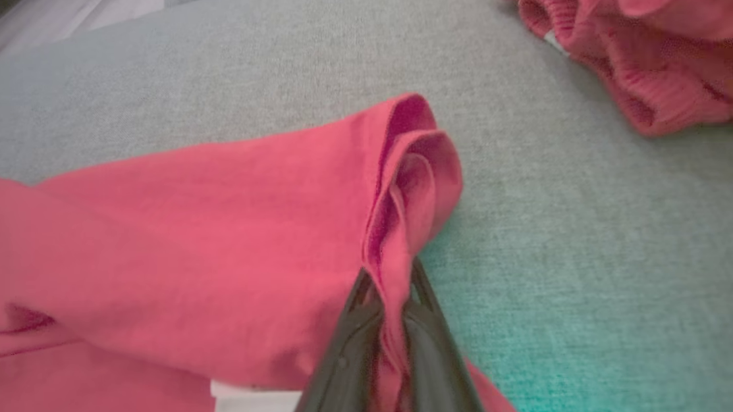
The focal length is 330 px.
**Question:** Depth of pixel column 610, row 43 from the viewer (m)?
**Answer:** Approximately 0.109 m

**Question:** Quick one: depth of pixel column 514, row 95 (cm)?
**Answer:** Approximately 14.0 cm

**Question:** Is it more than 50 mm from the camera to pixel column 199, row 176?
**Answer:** Yes

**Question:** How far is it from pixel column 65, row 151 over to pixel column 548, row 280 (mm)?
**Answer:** Approximately 232 mm

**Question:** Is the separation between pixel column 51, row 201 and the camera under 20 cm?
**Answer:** Yes

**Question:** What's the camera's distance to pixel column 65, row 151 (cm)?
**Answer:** Approximately 17.4 cm

